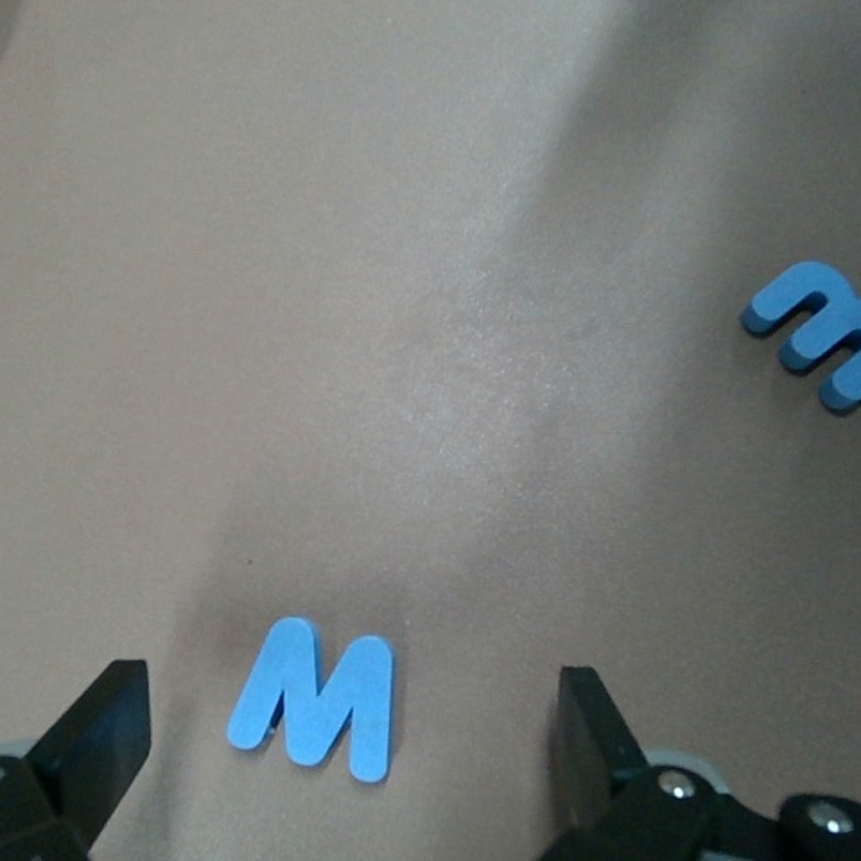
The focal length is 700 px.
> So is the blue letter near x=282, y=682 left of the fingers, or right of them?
Pretty sure it's left.
